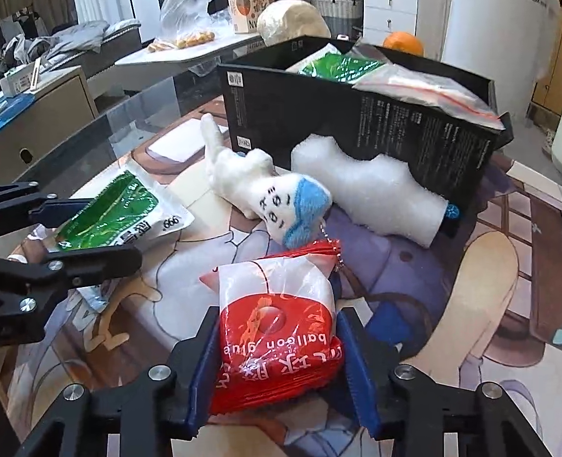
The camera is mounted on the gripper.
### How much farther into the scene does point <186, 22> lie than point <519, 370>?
about 86.8 cm

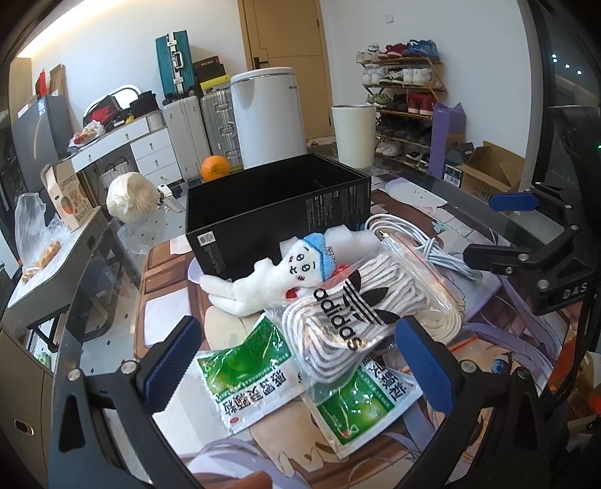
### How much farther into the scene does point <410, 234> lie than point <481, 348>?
about 9.0 cm

